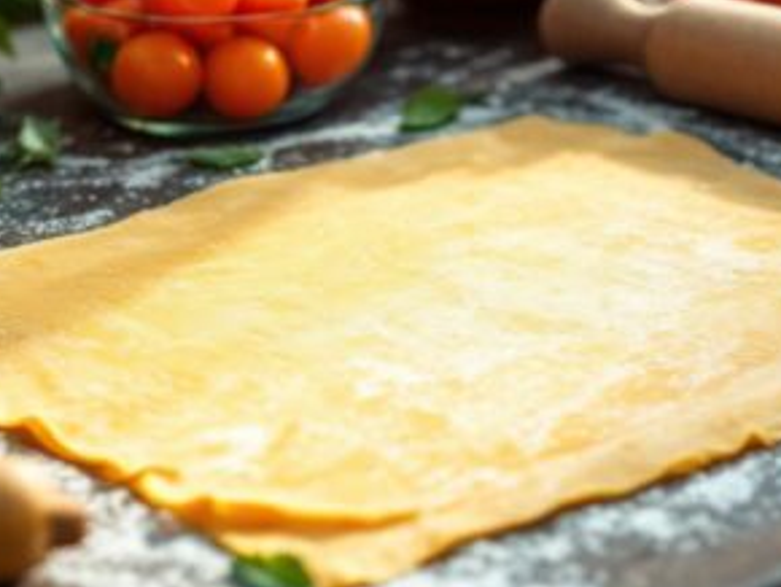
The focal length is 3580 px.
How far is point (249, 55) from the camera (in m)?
1.79
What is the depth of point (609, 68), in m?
1.92
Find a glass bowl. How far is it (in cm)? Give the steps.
Position in the image: (257, 20)
Edge pixels: (52, 44), (381, 20)
Size in pixels = √((381 - 52)² + (44 - 20)²) = 330 px
Real size ≈ 16.6 cm
Depth = focal length × real size / size in pixels = 3580 × 16.6 / 330 = 180.1 cm
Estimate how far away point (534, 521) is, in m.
1.42
